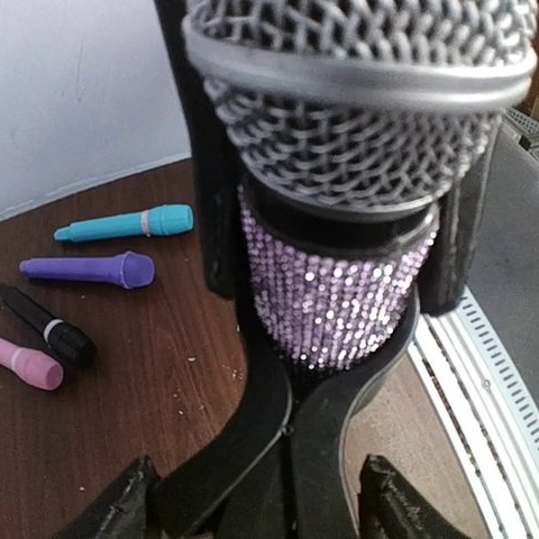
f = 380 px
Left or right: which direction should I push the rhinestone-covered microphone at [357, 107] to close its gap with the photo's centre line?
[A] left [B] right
[A]
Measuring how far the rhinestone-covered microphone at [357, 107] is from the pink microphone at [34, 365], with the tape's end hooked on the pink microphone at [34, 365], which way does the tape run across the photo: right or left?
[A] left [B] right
[B]
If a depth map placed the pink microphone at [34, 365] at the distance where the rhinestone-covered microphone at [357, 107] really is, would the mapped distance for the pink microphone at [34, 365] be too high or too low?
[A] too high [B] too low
[B]
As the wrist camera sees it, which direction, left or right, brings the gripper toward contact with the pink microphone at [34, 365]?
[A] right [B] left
[B]
